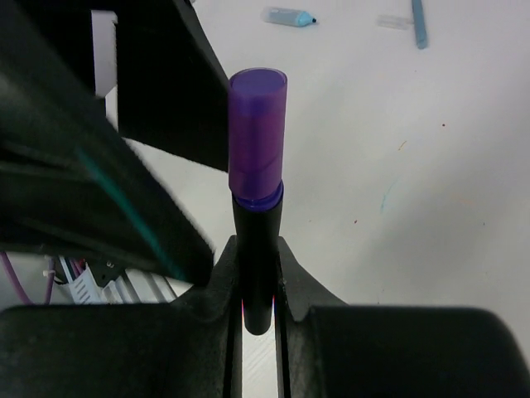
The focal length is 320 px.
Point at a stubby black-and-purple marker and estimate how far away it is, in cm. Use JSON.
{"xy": [258, 90], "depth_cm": 7.7}
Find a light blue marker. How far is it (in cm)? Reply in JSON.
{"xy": [299, 18], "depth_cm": 47.2}
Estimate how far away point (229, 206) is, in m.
0.41
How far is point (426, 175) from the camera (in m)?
0.32
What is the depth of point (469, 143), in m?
0.32
